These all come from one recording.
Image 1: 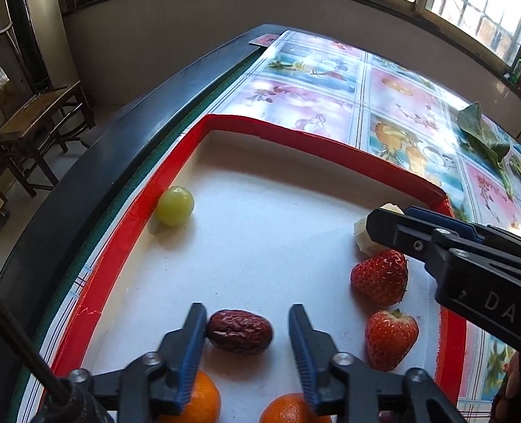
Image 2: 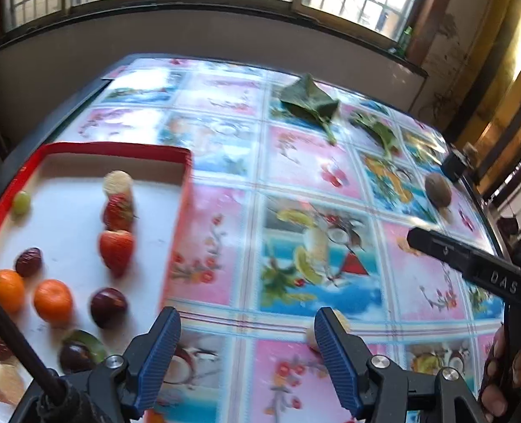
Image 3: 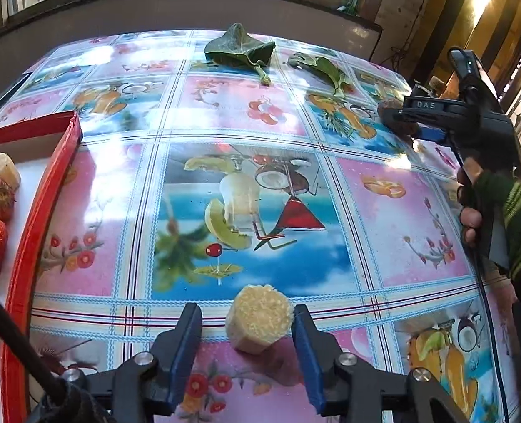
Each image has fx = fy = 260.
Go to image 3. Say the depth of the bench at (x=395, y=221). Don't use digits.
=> nineteen centimetres
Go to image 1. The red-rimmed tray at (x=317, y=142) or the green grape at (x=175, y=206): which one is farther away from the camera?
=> the red-rimmed tray
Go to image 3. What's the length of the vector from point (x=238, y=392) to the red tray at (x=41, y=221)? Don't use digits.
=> fourteen centimetres
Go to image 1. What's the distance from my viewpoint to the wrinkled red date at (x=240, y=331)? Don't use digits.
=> ten centimetres
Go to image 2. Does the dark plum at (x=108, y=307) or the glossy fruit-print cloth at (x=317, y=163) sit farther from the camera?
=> the glossy fruit-print cloth
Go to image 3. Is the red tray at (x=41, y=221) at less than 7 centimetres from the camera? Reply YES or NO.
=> NO
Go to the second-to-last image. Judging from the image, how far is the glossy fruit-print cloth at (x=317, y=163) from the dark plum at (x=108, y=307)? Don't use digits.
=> twenty-eight centimetres
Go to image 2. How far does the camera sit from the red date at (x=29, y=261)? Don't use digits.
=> fourteen centimetres
